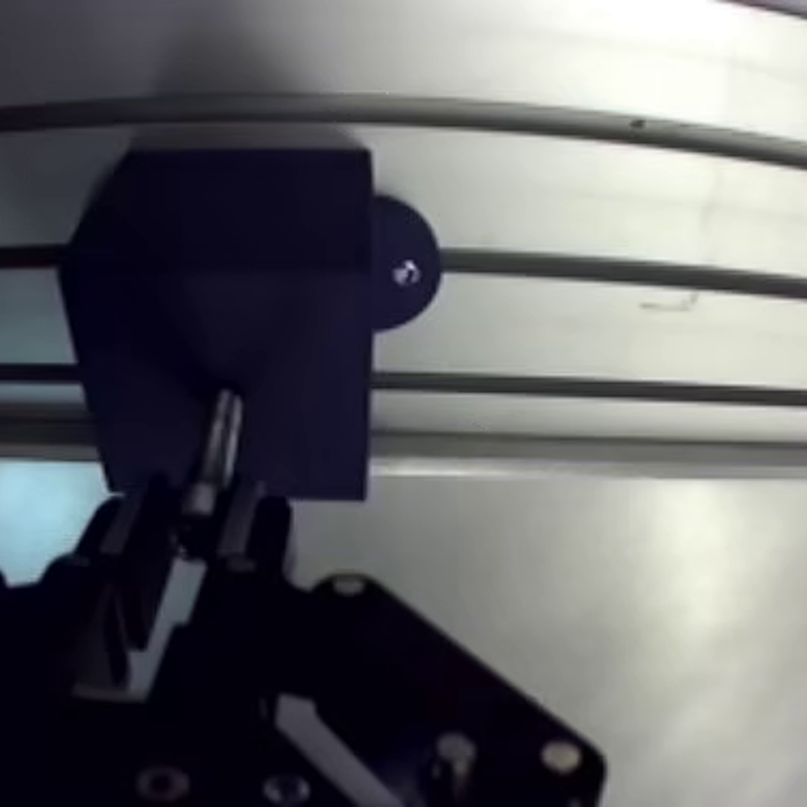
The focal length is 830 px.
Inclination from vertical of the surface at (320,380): 89°
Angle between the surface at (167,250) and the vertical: 4°
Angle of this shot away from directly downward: 38°
